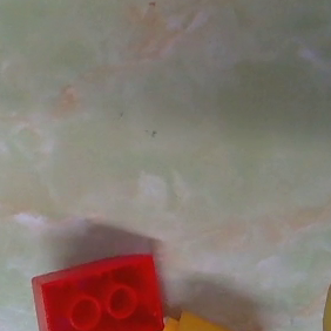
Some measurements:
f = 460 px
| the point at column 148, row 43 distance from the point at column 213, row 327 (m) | 0.125 |
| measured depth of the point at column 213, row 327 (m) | 0.196 |
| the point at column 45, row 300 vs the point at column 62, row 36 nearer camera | point at column 45, row 300 |
